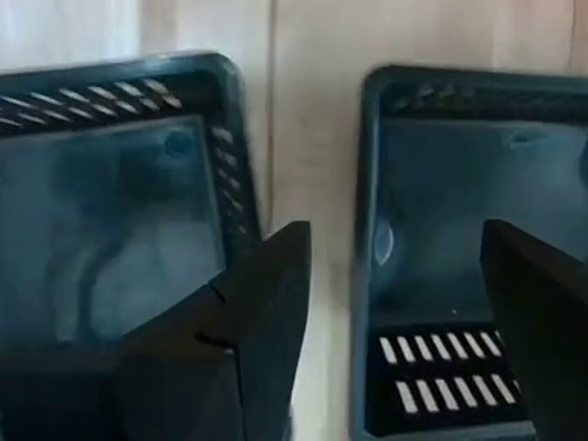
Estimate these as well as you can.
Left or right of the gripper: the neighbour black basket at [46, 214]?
left

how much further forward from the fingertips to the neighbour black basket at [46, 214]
54 millimeters

